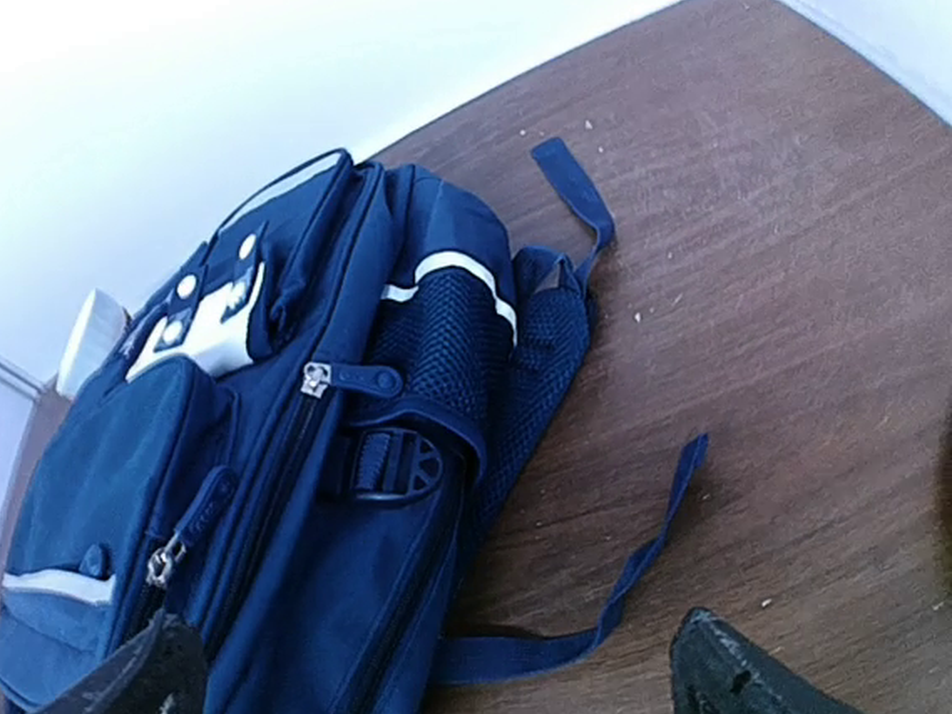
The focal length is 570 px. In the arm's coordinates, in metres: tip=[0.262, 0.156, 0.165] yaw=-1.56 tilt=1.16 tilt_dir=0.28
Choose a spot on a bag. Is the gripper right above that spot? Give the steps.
Bag: pixel (285, 469)
Spot straight below the gripper: (633, 679)
Error right in the image ≈ -0.083 m
Error up in the image ≈ 0.075 m
Image right, in the arm's axes = (cos(yaw), sin(yaw)) = (cos(-1.56), sin(-1.56)) = (0.011, -1.000)
Image up, in the arm's axes = (-sin(yaw), cos(yaw)) = (1.000, 0.011)
Move = error right · image right + error up · image up = -0.083 · (0.011, -1.000) + 0.075 · (1.000, 0.011) = (0.074, 0.084) m
New position = tip + move = (0.262, 0.156) + (0.074, 0.084) = (0.336, 0.240) m
Distance to move = √(0.074² + 0.084²) = 0.112 m
Lined up (within 0.02 m)? 0.112 ≥ 0.02, so no
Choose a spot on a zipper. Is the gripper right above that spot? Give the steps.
Zipper: pixel (373, 671)
Spot straight below the gripper: (633, 679)
Error right in the image ≈ -0.078 m
Error up in the image ≈ 0.009 m
Image right, in the arm's axes = (cos(yaw), sin(yaw)) = (cos(-1.56), sin(-1.56)) = (0.011, -1.000)
Image up, in the arm's axes = (-sin(yaw), cos(yaw)) = (1.000, 0.011)
Move = error right · image right + error up · image up = -0.078 · (0.011, -1.000) + 0.009 · (1.000, 0.011) = (0.008, 0.078) m
New position = tip + move = (0.262, 0.156) + (0.008, 0.078) = (0.270, 0.234) m
Distance to move = √(0.008² + 0.078²) = 0.078 m
Lined up (within 0.02 m)? 0.078 ≥ 0.02, so no
